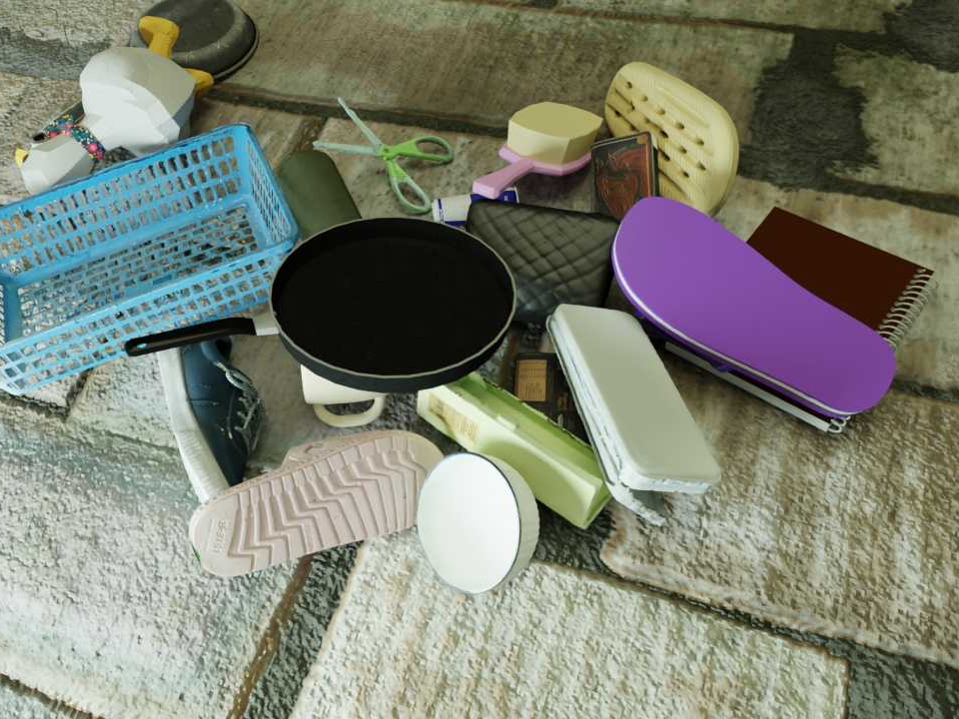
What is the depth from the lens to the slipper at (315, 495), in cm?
81.9
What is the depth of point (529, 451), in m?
0.78
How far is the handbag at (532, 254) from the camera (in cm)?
93.8
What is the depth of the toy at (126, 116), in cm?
110.9
